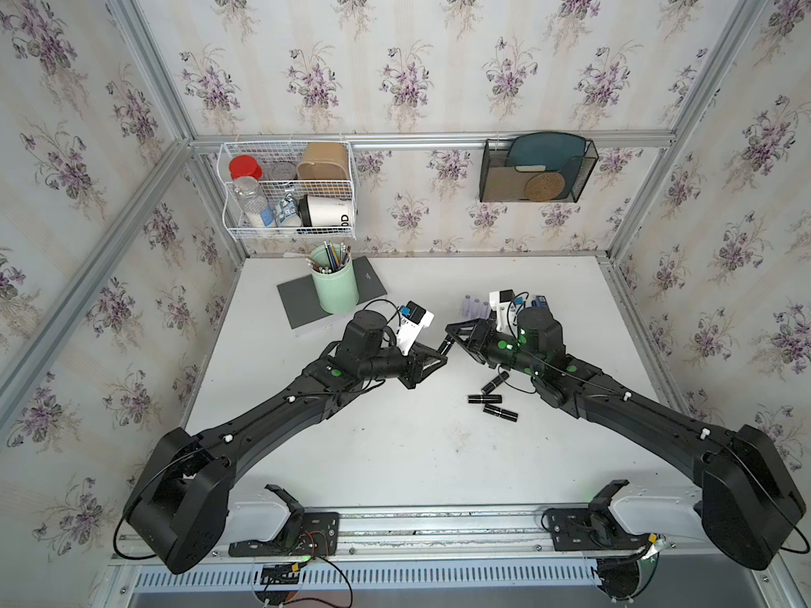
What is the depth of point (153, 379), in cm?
81.6
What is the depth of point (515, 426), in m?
0.880
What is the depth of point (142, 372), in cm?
82.4
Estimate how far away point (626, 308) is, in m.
1.126
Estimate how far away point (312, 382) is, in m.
0.583
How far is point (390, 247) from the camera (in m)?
1.254
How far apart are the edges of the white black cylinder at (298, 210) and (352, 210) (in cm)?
12.8
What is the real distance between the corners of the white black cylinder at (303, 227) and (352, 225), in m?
0.119
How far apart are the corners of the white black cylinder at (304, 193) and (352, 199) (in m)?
0.117
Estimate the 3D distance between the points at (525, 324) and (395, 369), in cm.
23.8
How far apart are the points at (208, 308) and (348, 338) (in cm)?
65.8
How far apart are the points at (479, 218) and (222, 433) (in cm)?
92.4
